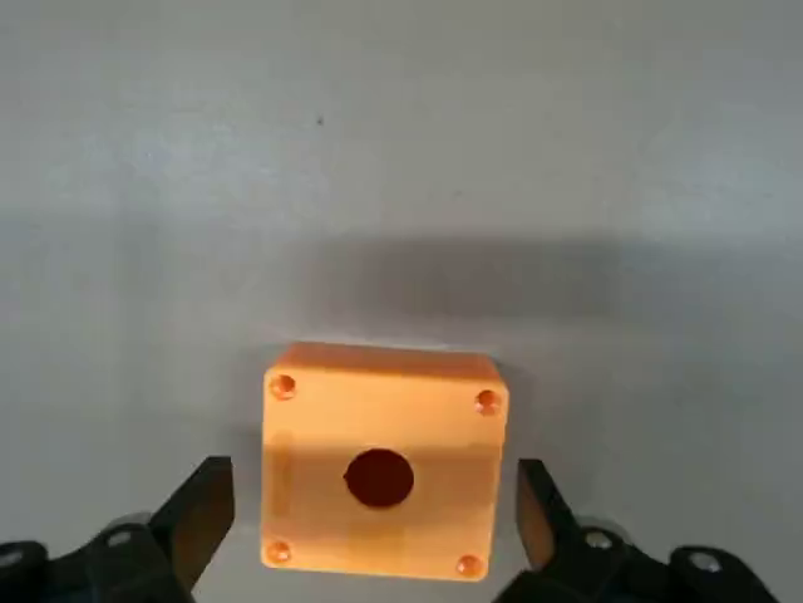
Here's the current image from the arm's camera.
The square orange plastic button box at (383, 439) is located 10 millimeters from the end effector's fingertips.
